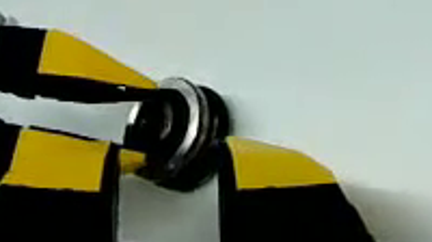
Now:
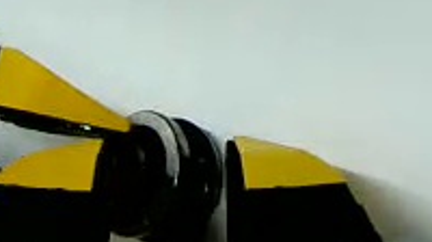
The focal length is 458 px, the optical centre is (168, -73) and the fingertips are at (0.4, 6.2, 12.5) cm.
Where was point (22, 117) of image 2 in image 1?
[68, 86]
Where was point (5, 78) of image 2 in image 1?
[54, 53]
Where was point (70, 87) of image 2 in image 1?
[109, 58]
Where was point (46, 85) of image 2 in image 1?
[90, 56]
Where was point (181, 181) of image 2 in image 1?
[204, 136]
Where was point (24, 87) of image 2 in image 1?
[72, 58]
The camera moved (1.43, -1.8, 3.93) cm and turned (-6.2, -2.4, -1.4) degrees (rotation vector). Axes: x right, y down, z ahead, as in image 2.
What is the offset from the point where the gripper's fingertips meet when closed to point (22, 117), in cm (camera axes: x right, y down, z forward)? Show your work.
In image 1: (68, 86)
Lens distortion: too large to triangulate
Depth by eye ≈ 13.1 cm
Right of the camera ≈ -4.6 cm
Down from the camera ≈ 6.0 cm
Offset = (right, down, depth) - fingertips = (-4.6, 6.0, 13.1) - (0.4, 6.2, 12.5) = (-5.0, -0.2, 0.6) cm
Between the fingers? no
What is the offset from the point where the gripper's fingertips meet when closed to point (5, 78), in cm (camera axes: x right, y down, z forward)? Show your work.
In image 1: (54, 53)
Lens distortion: too large to triangulate
Depth by eye ≈ 13.2 cm
Right of the camera ≈ -5.1 cm
Down from the camera ≈ 4.8 cm
Offset = (right, down, depth) - fingertips = (-5.1, 4.8, 13.2) - (0.4, 6.2, 12.5) = (-5.5, -1.4, 0.7) cm
Between the fingers? no
